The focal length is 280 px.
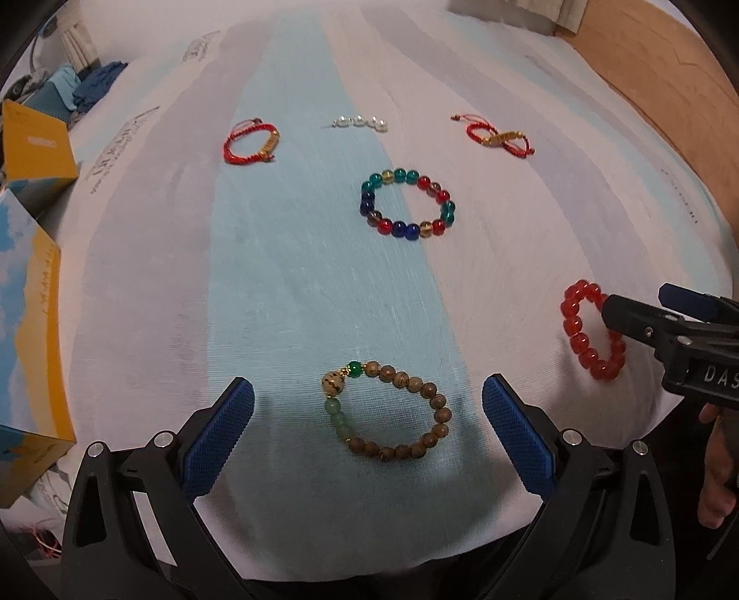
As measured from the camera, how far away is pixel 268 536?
10.7cm

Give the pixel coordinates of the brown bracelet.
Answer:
(386, 413)

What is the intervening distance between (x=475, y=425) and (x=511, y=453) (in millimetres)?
60

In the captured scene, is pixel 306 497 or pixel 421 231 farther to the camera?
pixel 421 231

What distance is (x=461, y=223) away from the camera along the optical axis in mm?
190

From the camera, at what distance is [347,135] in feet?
0.753

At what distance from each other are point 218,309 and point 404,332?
0.113 metres

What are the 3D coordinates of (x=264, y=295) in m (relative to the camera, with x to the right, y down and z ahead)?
(-0.062, -0.005, 0.163)

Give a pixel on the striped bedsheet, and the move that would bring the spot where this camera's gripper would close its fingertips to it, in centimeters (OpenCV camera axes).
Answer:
[295,286], offset (-4.2, -4.5, 3.5)

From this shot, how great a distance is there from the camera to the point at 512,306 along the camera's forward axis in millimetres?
167

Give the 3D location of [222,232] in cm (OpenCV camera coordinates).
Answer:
(-10.3, -5.1, 18.0)

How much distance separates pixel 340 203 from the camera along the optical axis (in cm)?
19.2

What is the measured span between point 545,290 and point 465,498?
14.5cm

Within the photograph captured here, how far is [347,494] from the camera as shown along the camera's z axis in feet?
0.397

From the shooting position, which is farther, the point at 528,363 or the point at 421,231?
the point at 421,231

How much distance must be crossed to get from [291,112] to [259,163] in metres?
0.102

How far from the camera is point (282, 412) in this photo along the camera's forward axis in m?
0.137

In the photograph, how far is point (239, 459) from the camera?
12.4cm

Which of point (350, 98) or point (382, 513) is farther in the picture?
point (350, 98)
